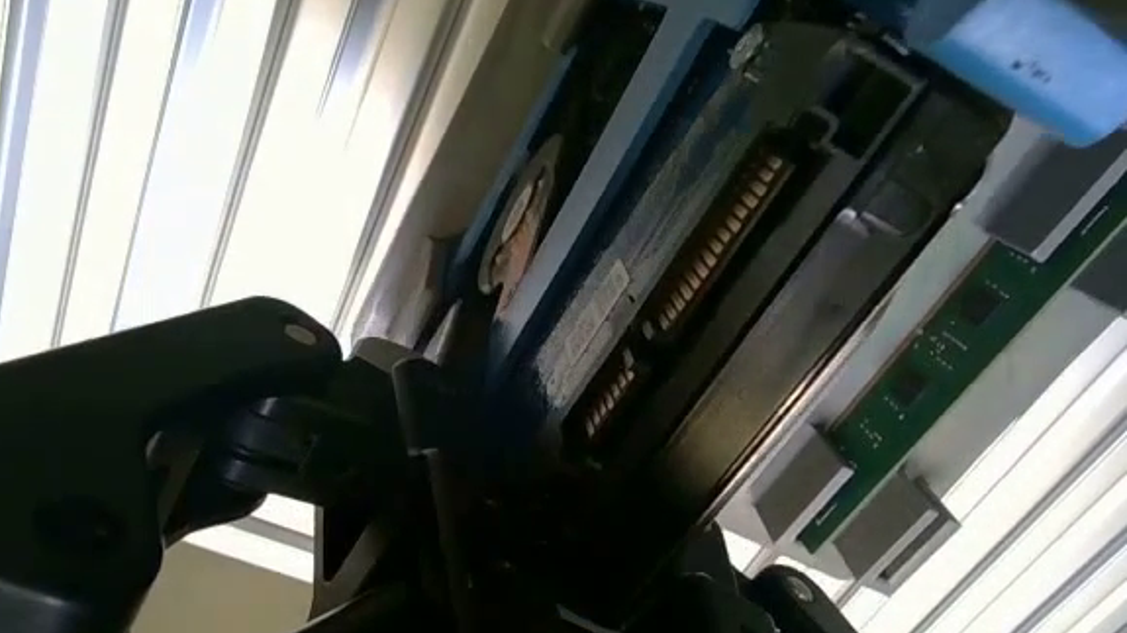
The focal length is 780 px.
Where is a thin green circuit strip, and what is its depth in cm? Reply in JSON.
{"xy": [994, 302], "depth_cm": 21.7}
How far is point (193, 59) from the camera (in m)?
0.21
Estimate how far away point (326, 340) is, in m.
0.11
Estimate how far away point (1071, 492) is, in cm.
28.1
